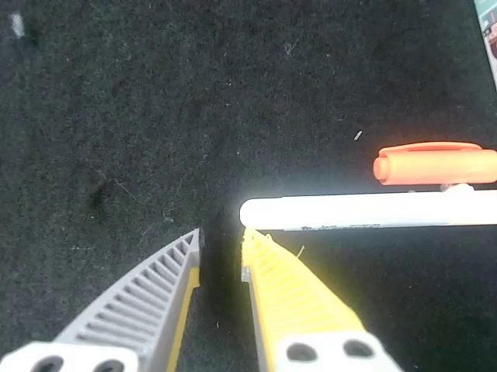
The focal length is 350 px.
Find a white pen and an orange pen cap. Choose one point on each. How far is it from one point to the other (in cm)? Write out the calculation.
White pen: at (365, 211), depth ≈ 14.4 cm
Orange pen cap: at (435, 164), depth ≈ 12.9 cm
Offset in the image plane ≈ 2.8 cm
Depth offset = 14.4 − 12.9 = 1.5 cm
Distance = √(offset in the image plane² + depth offset²) = √(2.8² + 1.5²) = 3.2 cm
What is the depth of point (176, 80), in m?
0.176
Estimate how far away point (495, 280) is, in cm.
14.9
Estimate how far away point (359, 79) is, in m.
0.173
